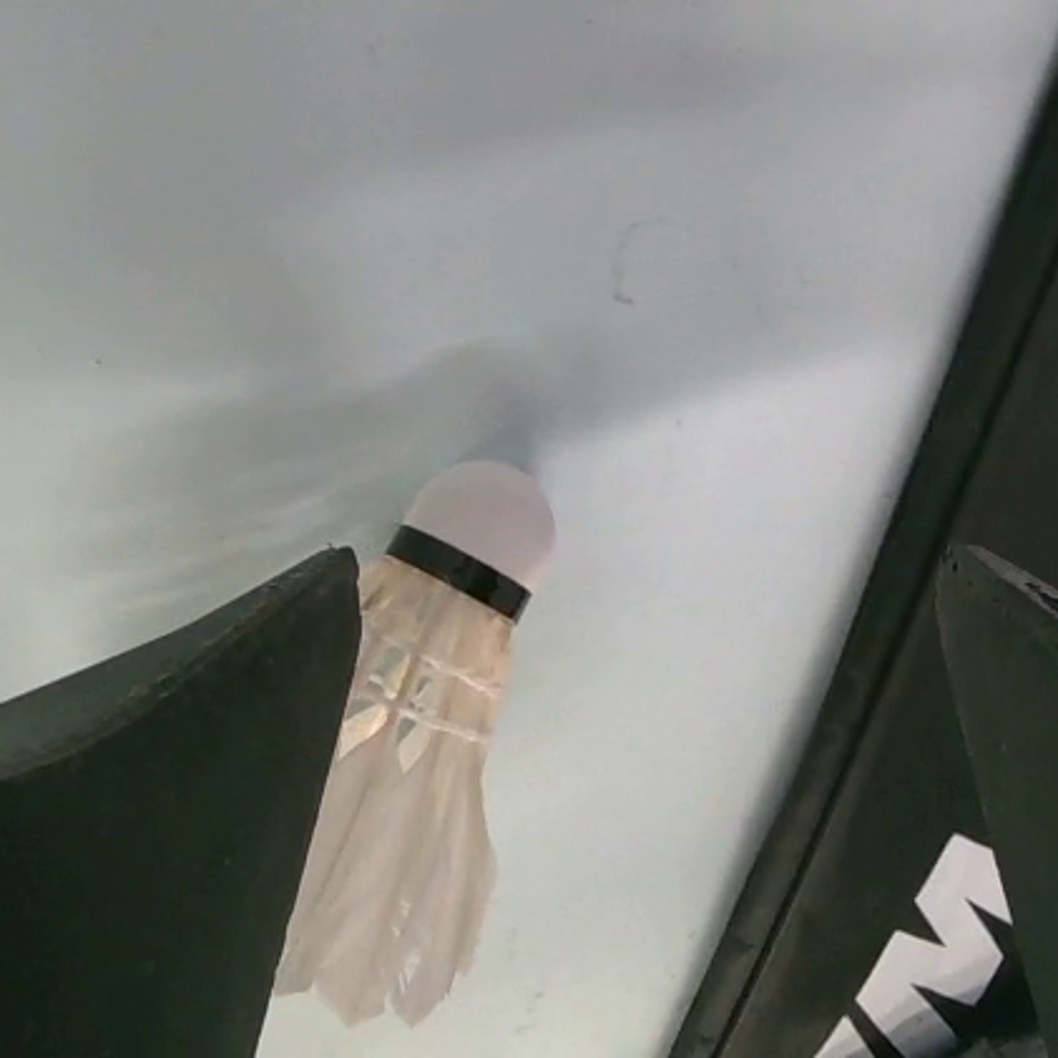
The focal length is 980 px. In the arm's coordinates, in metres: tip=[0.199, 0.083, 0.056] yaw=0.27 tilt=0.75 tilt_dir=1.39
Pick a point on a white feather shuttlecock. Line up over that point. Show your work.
White feather shuttlecock: at (390, 905)
Where the gripper would land: (559, 503)
Error right in the picture ~ -0.042 m
Error up in the picture ~ -0.043 m
Picture right, in the arm's axes = (cos(yaw), sin(yaw)) = (cos(0.27), sin(0.27)) = (0.964, 0.267)
Picture up, in the arm's axes = (-sin(yaw), cos(yaw)) = (-0.267, 0.964)
Move = error right * picture right + error up * picture up = -0.042 * (0.964, 0.267) + (-0.043) * (-0.267, 0.964) = (-0.029, -0.053) m
New position = tip + move = (0.199, 0.083) + (-0.029, -0.053) = (0.170, 0.030) m
Length of the move = sqrt((-0.029)**2 + (-0.053)**2) = 0.060 m
Already lined up (within 0.02 m)? 0.060 >= 0.02, so no
